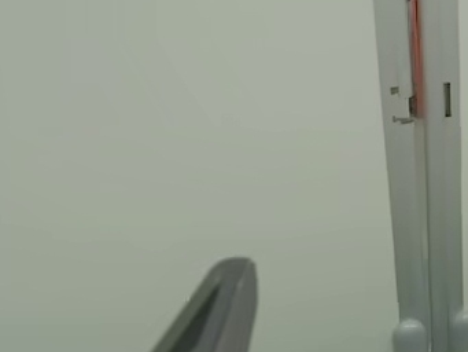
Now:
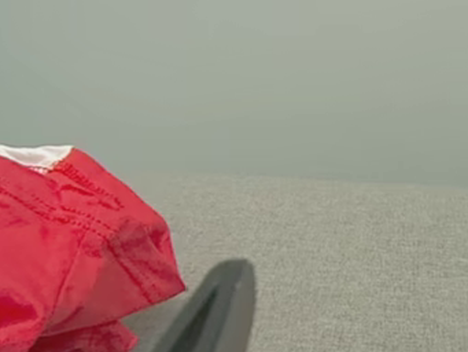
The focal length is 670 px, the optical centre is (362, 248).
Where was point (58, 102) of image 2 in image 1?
out of view
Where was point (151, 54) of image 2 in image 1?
out of view
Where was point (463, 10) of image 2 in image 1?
[262, 178]
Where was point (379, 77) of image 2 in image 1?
[191, 259]
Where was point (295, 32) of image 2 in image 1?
[90, 231]
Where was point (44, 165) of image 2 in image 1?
out of view
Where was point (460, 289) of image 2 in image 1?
out of view
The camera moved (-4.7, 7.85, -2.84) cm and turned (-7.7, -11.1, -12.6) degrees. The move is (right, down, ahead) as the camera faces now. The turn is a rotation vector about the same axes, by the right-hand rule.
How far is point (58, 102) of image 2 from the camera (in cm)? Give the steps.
Same point in image 1: out of view, so can't triangulate
Estimated depth ≈ 76.2 cm
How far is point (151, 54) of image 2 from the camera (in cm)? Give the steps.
Same point in image 1: out of view, so can't triangulate
Estimated depth ≈ 72.5 cm
